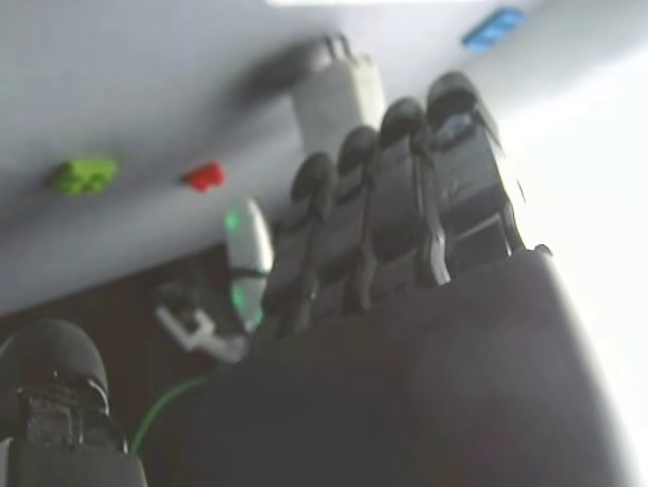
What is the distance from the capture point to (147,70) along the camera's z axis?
25.2 cm

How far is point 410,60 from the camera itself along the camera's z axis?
0.417 meters

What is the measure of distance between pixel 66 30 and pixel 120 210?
0.253 metres

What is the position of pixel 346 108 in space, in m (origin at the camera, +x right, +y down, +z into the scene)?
(0.015, -0.089, 0.305)

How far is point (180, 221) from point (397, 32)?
0.342 metres

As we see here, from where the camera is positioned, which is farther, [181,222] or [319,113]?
[181,222]

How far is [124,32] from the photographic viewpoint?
0.216 m

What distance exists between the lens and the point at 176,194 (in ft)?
1.521

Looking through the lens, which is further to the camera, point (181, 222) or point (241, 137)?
point (181, 222)

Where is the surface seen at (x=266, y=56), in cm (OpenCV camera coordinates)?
(-3.7, -12.2, 30.1)

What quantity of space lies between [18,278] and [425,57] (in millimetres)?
460

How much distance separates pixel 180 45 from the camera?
0.246 metres

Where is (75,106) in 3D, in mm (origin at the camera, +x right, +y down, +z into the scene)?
(-136, -75, 249)

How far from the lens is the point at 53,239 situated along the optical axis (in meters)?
0.416

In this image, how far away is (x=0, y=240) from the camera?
363 millimetres

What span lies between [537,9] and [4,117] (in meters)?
0.451

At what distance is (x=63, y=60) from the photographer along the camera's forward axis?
213 mm

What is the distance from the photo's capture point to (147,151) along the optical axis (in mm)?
344

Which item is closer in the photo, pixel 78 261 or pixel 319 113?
pixel 319 113

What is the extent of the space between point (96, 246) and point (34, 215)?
150mm

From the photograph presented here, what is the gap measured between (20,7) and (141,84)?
87 millimetres
